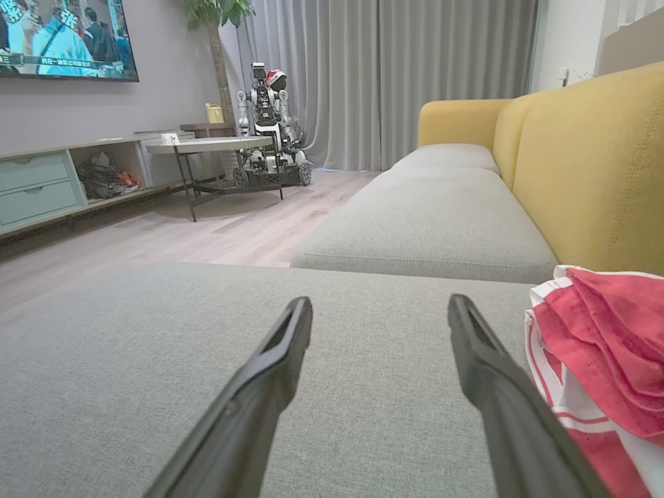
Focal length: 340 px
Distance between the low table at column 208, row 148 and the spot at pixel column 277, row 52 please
2.28 m or so.
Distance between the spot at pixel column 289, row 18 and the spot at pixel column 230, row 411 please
4.39 m or so.
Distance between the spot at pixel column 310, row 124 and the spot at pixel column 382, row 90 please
0.89 m or so.
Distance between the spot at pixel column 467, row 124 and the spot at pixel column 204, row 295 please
2.69 m or so.
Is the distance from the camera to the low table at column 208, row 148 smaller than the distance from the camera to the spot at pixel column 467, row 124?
yes
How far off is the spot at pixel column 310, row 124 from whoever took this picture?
The depth is 4.05 m.
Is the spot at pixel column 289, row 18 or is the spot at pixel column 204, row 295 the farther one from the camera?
I think the spot at pixel column 289, row 18.
